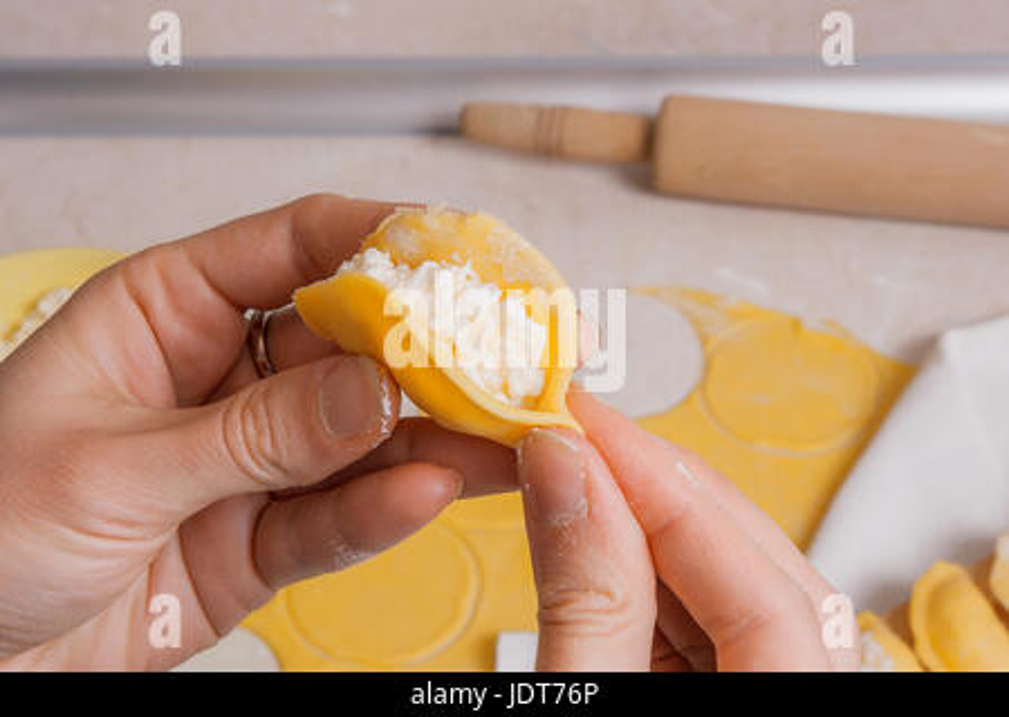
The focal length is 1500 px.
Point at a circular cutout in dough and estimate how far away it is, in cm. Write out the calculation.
Position in the image: (391, 601)
Endpoints: (301, 632), (478, 572)
Span in the image = √((478 - 301)² + (632 - 572)²) = 187 px
Actual span ≈ 7.3 cm
Distance = focal length · actual span / span in the image = 1500 · 7.3 / 187 = 58.6 cm
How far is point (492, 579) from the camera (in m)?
0.589
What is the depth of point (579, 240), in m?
0.703
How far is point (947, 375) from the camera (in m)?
0.628
